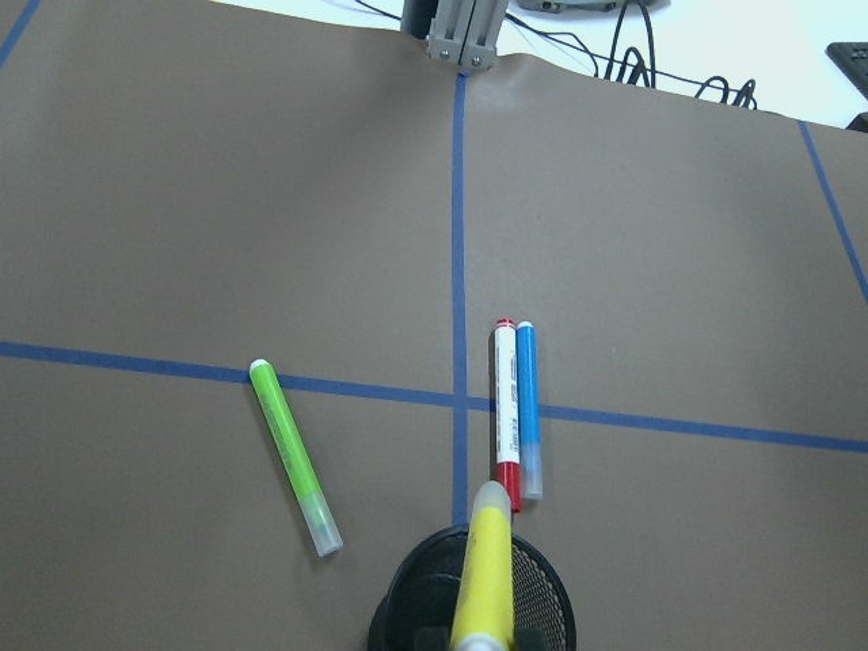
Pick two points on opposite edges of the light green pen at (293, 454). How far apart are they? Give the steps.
Real size ≈ 13.5 cm
Edges: (257, 360), (332, 552)
Apparent size = √((332 − 257)² + (552 − 360)²) = 206 px
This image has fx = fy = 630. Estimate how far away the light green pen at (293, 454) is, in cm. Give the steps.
Distance = focal length × real size / apparent size = 630 × 13.5 / 206 = 41.3 cm
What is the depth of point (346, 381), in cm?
44.9
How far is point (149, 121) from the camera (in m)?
0.543
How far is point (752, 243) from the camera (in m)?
0.608
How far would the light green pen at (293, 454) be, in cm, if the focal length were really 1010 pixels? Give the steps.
Distance = focal length × real size / apparent size = 1010 × 13.5 / 206 = 66.2 cm
